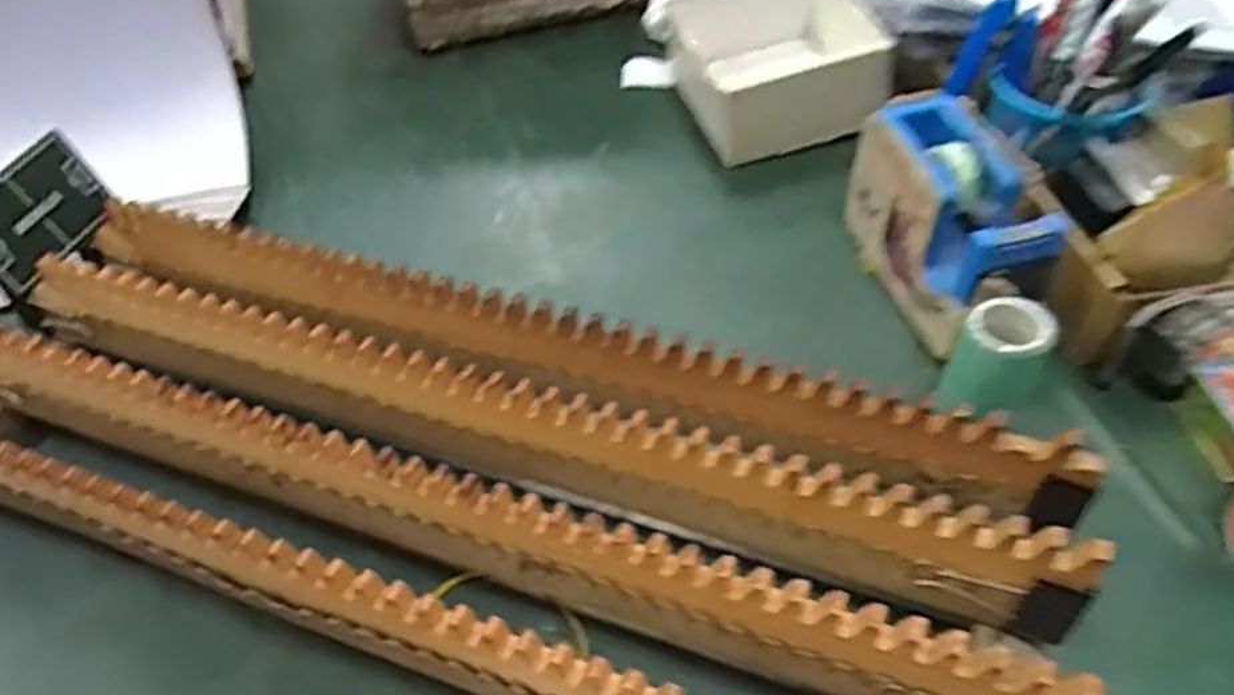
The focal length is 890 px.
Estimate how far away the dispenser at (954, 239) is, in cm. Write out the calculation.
Edges: (883, 106), (1018, 273)
Real span ≈ 11.9 cm
Span in pixels = √((1018 - 883)² + (273 - 106)²) = 215 px
Distance from the camera = focal length × real span / span in pixels = 890 × 11.9 / 215 = 49.3 cm
